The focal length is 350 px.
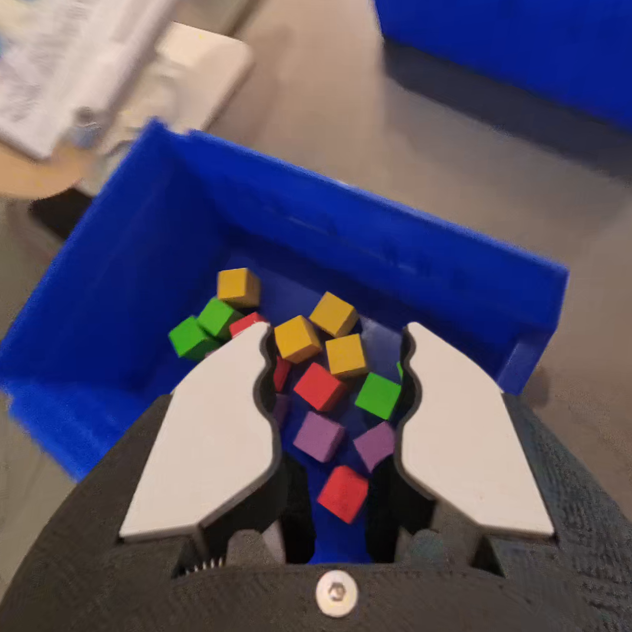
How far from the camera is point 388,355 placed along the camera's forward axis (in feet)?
0.856

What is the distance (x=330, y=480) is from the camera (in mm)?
220

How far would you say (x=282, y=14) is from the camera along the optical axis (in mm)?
423

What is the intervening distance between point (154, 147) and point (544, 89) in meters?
0.299

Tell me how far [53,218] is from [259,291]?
0.292 m

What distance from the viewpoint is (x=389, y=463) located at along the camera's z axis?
215 millimetres

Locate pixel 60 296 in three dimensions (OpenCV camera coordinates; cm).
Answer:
(-17.7, -1.1, 26.2)

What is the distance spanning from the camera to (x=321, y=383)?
244mm

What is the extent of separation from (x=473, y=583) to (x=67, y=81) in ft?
1.204

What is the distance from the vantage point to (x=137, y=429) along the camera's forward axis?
82mm

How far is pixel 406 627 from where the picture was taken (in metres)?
0.041

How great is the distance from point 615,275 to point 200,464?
28.3cm

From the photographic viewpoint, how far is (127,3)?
0.972 ft

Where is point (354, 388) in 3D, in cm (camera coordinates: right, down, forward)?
(3.0, 5.7, 26.1)

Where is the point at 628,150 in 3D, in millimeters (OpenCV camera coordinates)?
(228, -118, 254)

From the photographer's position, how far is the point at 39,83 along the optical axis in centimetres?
27.4

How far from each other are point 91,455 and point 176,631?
213mm

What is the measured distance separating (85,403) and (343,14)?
0.441 meters
